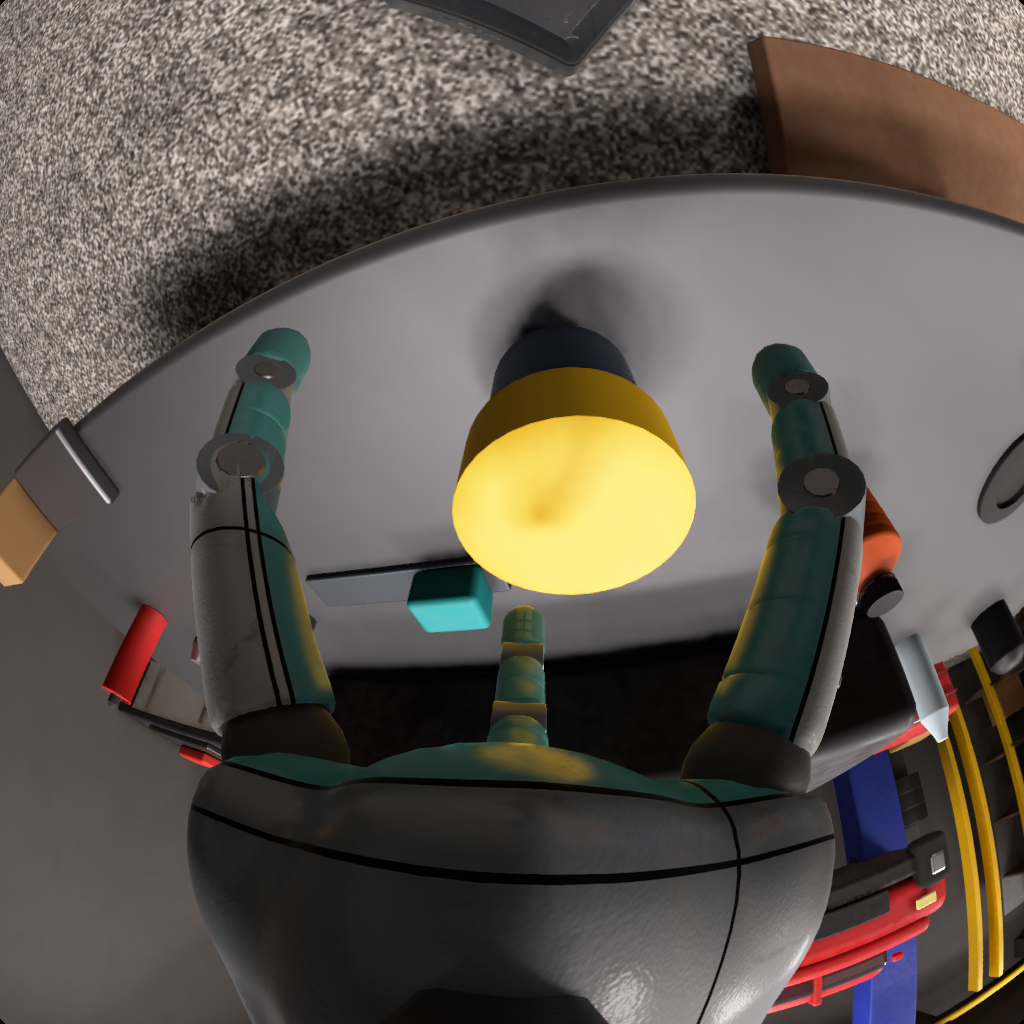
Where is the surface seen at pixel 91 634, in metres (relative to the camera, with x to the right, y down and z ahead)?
(-2.265, 0.660, 1.486)

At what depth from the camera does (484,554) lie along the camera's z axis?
0.784 ft

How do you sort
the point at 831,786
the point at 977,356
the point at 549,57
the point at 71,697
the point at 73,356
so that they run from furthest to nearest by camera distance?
the point at 831,786 → the point at 71,697 → the point at 73,356 → the point at 549,57 → the point at 977,356

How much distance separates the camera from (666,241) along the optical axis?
241mm

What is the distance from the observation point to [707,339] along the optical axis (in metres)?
0.287

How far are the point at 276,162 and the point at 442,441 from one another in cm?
108.8

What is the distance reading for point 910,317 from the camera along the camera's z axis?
0.776 ft

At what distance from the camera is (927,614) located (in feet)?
1.835

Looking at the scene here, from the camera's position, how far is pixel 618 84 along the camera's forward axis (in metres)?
0.630

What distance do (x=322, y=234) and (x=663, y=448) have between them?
3.823 ft

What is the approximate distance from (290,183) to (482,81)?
551 mm

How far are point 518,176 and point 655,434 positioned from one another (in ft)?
3.265

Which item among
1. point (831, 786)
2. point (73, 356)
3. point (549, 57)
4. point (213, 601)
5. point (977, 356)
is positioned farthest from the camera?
point (831, 786)

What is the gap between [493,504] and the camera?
0.211m

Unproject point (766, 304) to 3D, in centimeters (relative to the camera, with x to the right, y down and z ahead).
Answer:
(19.0, -15.5, 26.1)

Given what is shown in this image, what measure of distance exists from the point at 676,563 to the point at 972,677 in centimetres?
596.9

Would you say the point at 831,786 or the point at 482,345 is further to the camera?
the point at 831,786

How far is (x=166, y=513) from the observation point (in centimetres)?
45.4

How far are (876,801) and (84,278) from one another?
220.29 inches

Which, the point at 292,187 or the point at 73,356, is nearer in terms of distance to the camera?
the point at 292,187

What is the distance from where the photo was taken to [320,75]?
597mm

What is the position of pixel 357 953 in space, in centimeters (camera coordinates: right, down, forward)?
(-1.0, 3.0, 1.7)

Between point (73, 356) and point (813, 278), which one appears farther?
point (73, 356)
